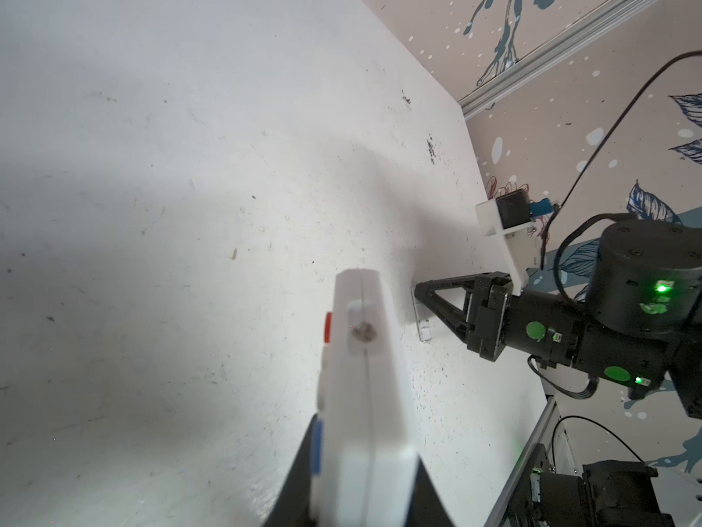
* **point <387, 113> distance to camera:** 433 millimeters
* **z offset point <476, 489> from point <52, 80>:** 191 millimeters
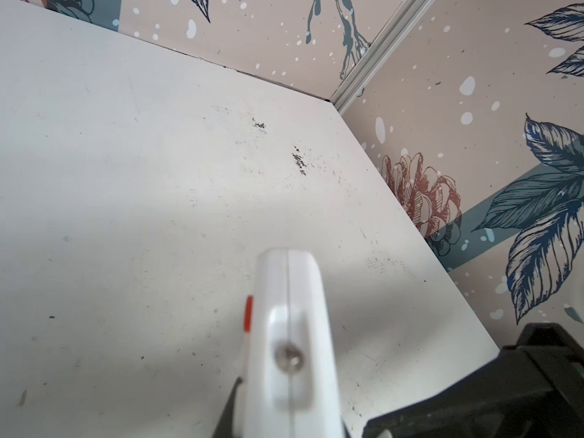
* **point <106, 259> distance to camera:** 233 millimeters
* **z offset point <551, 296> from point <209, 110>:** 125 millimeters
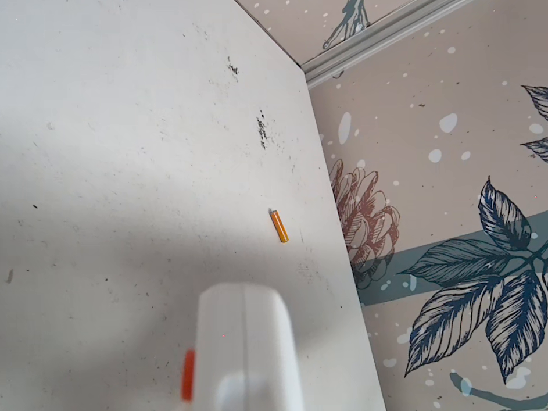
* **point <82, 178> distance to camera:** 276 millimeters
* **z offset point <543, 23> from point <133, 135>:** 424 millimeters
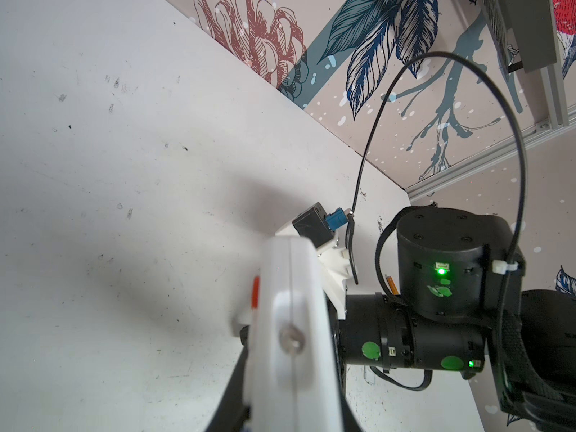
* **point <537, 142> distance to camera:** 707 millimeters
